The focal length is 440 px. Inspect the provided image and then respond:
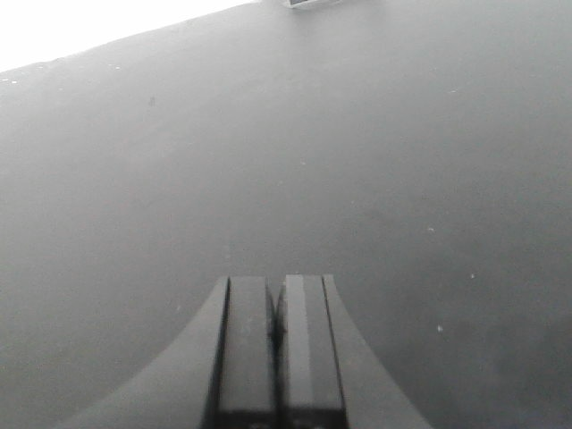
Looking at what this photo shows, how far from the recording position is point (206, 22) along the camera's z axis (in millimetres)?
751

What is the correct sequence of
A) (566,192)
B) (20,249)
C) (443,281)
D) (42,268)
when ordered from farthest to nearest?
(20,249) → (42,268) → (566,192) → (443,281)

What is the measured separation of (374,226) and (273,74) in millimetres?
291

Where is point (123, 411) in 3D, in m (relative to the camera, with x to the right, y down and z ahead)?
(-0.022, 0.032, 0.066)

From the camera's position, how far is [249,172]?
1.215 ft

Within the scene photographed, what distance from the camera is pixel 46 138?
0.523 m

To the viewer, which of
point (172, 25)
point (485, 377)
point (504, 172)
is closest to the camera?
point (485, 377)

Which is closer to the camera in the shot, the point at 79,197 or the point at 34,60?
the point at 79,197

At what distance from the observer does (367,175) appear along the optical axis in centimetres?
33.0

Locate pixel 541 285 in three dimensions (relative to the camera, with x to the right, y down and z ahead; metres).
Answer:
(0.137, 0.047, 0.227)

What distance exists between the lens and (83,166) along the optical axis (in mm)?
446

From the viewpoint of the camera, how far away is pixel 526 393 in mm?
188

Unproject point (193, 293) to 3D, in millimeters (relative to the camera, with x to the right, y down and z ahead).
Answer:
(-51, 63, 277)

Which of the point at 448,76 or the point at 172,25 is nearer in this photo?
the point at 448,76

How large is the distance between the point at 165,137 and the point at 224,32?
1.006ft

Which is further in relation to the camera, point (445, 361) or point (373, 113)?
point (373, 113)

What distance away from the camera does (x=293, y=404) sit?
75 millimetres

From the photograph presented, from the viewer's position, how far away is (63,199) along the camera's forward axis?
1.325 feet

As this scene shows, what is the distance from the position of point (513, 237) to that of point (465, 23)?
348mm

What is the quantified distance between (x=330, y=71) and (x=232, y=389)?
1.479ft

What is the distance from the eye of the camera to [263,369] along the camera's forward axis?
0.083 metres

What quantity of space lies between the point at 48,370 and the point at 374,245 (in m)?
0.206

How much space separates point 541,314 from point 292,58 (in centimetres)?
41.5
